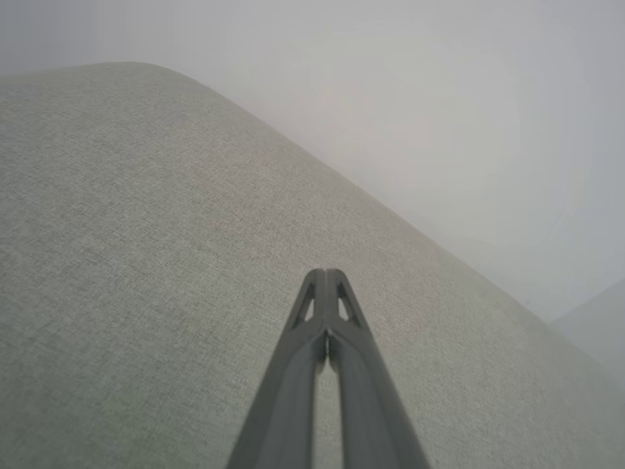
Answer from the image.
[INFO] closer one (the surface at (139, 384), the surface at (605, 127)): surface at (139, 384)
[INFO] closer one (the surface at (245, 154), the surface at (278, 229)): surface at (278, 229)
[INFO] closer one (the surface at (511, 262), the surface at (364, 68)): surface at (364, 68)
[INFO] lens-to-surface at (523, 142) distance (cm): 54.7
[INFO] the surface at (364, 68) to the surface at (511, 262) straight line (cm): 52.4
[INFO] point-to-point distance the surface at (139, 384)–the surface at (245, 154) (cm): 24.7
